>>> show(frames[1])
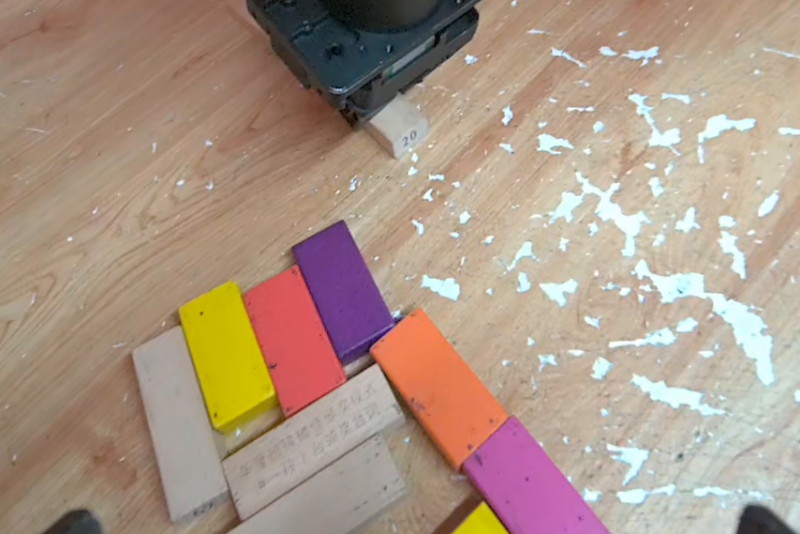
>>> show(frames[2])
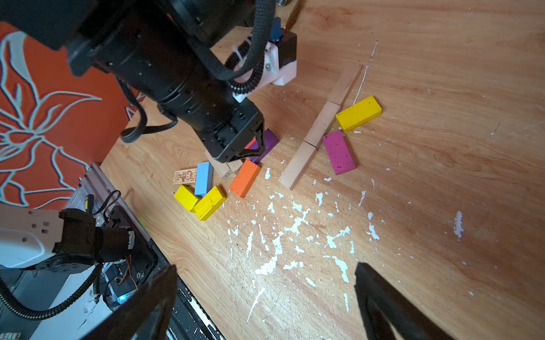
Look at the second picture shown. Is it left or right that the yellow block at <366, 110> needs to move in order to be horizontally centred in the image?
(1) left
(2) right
(1) left
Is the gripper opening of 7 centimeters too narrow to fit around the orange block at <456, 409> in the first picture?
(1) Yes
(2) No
(2) No
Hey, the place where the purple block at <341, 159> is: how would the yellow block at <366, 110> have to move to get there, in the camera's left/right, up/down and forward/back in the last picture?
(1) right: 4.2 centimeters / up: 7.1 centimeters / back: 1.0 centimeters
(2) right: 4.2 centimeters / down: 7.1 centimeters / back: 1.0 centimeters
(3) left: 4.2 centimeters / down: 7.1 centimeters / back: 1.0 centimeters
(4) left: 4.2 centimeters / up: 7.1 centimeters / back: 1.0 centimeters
(3) left: 4.2 centimeters / down: 7.1 centimeters / back: 1.0 centimeters
